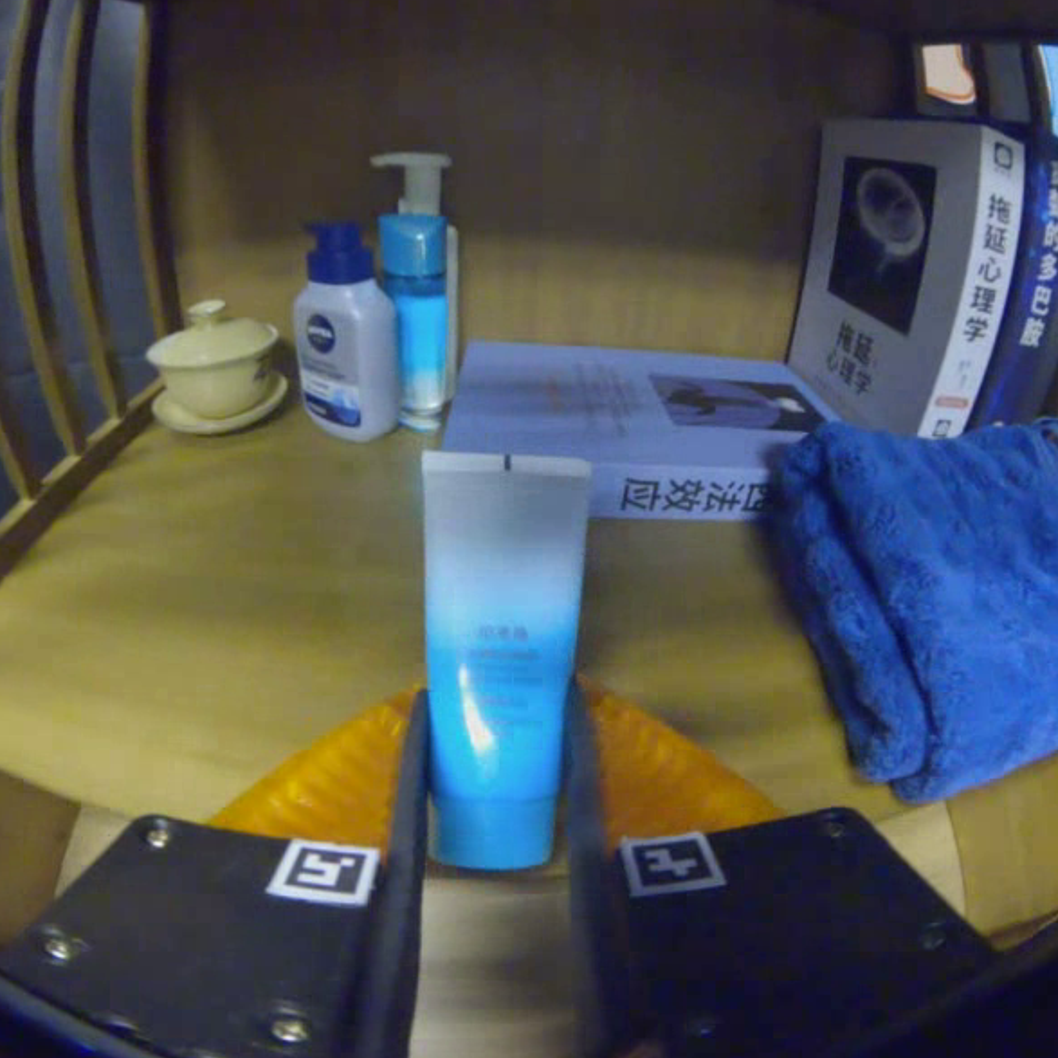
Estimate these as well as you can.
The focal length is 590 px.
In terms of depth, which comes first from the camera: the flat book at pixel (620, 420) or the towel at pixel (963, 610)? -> The towel sits closer.
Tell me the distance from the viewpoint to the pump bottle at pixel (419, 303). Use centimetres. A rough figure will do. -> That's 31cm.
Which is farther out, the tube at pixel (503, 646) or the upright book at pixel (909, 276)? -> the upright book
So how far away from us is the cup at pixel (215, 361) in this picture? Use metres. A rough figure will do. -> I'd estimate 0.30m.
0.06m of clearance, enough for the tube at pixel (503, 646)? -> Yes.
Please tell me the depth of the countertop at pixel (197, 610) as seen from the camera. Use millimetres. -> Approximately 212mm.
